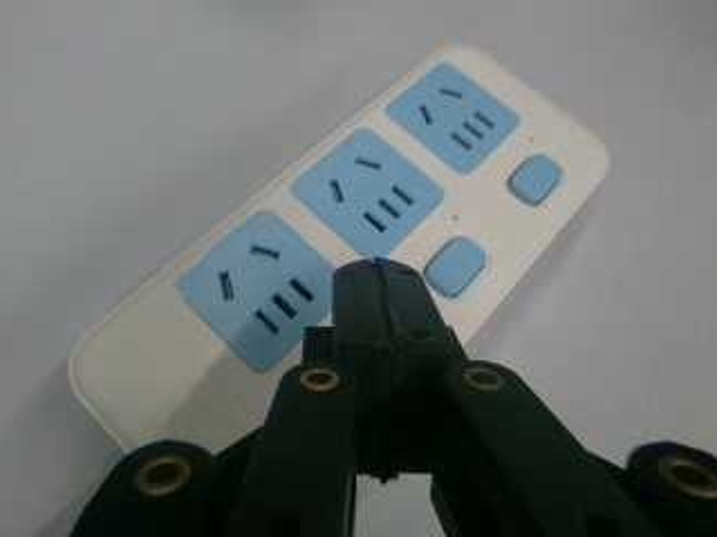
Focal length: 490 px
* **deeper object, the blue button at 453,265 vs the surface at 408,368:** blue button at 453,265
